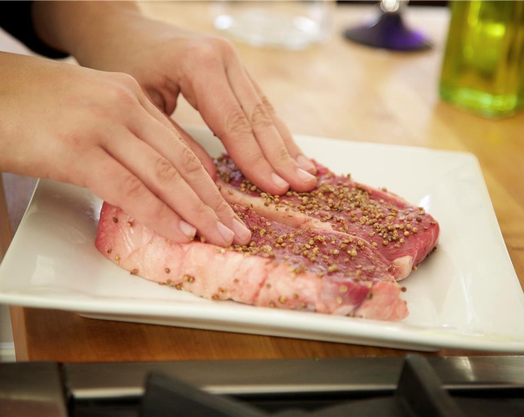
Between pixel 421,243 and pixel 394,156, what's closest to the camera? pixel 421,243
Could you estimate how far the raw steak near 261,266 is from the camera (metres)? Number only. 0.630
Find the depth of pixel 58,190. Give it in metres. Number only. 0.698
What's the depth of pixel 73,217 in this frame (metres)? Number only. 0.682
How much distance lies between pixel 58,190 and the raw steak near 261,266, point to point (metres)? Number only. 0.173
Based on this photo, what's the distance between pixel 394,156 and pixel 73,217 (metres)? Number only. 0.296
